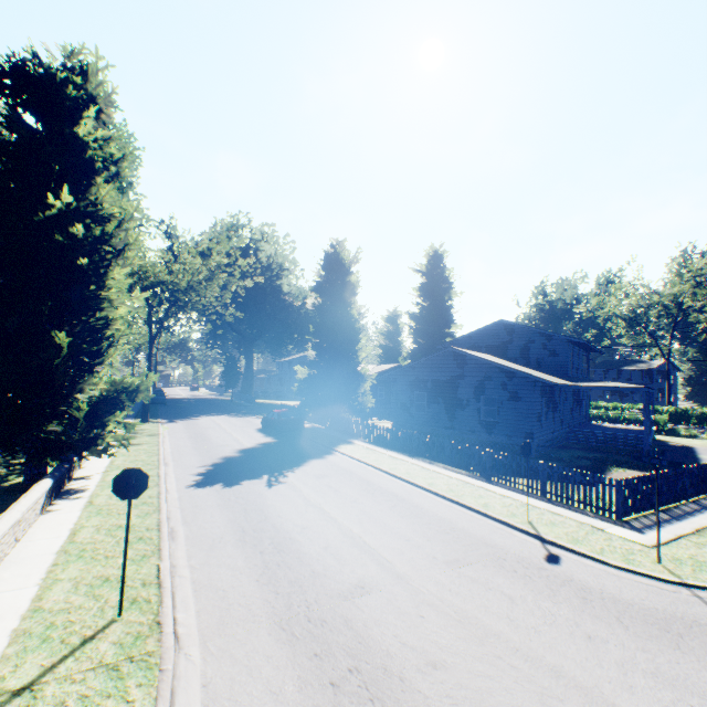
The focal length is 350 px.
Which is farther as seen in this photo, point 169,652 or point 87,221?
point 87,221

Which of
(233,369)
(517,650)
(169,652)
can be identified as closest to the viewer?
(169,652)

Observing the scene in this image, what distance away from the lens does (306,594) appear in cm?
662

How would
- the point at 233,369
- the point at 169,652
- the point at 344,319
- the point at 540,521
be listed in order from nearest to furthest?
the point at 169,652 < the point at 540,521 < the point at 344,319 < the point at 233,369

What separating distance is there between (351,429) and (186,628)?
68.1 ft

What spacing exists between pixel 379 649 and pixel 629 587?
5.63 m

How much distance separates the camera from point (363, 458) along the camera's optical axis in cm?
1811

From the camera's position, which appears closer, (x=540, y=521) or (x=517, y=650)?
(x=517, y=650)

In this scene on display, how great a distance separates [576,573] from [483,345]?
2713cm

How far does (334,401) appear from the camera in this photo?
29.5 meters

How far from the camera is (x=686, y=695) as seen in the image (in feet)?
15.4

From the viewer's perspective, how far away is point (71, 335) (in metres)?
12.7

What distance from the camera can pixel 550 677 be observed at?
4.91 meters

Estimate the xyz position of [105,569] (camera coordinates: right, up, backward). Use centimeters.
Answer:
(-492, -429, -702)

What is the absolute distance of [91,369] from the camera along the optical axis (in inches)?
468

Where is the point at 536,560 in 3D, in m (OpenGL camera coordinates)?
(4.30, -4.87, -8.30)

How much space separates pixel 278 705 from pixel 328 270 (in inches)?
1082

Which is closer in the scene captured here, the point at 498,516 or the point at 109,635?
the point at 109,635

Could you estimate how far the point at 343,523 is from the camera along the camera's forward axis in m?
10.0

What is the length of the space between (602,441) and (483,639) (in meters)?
25.8

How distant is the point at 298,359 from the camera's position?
3022 inches

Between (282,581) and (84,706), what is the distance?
3395 mm

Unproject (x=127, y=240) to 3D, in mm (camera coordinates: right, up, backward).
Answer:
(-9127, 4574, -14281)
